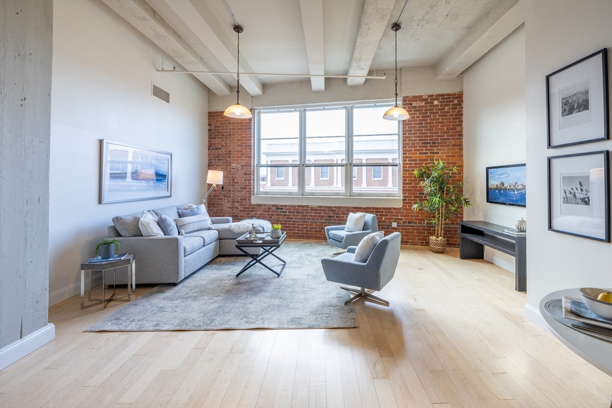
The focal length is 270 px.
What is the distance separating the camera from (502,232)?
389 cm

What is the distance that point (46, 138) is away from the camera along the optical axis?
2.33m

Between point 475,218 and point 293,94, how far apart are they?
15.7 ft

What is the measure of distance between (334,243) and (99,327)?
3.51 metres

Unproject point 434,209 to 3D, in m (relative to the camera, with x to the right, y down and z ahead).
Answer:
(2.67, 0.12, 5.61)

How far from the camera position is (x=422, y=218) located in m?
5.95

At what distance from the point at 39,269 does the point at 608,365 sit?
3.45 meters

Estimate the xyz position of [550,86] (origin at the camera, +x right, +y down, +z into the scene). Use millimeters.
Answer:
(2176, -1047, 2410)

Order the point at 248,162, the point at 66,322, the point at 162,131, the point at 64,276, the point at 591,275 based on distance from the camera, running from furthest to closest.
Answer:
the point at 248,162 → the point at 162,131 → the point at 64,276 → the point at 66,322 → the point at 591,275

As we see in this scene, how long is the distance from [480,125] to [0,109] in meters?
6.35

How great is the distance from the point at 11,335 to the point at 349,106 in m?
6.32

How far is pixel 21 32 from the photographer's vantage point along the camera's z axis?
82.8 inches

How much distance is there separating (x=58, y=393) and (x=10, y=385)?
39 cm

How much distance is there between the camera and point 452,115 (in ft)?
18.9

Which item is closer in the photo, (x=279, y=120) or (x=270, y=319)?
(x=270, y=319)

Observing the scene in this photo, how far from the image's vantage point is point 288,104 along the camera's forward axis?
21.4ft

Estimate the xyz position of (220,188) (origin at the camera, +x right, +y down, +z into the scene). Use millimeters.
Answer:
(-2189, -397, 6918)

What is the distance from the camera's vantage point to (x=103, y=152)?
12.3 feet

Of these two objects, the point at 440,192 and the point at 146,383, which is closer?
the point at 146,383

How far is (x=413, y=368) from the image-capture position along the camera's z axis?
1.99m

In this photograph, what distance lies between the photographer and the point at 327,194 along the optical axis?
21.6ft

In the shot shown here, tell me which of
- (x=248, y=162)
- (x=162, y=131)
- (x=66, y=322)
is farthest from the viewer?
(x=248, y=162)

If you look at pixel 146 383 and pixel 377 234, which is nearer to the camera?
pixel 146 383
